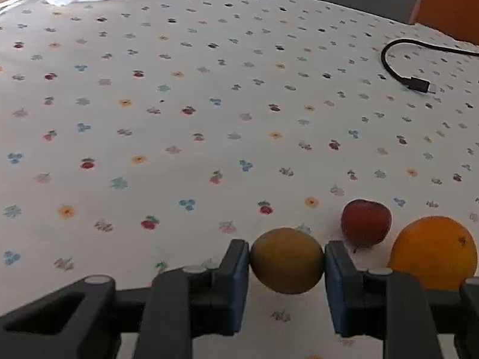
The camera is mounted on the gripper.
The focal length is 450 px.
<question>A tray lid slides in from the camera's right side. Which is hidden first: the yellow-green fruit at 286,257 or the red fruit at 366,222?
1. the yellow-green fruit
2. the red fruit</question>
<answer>2</answer>
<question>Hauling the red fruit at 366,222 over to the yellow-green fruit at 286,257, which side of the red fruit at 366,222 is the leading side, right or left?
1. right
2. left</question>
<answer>2</answer>
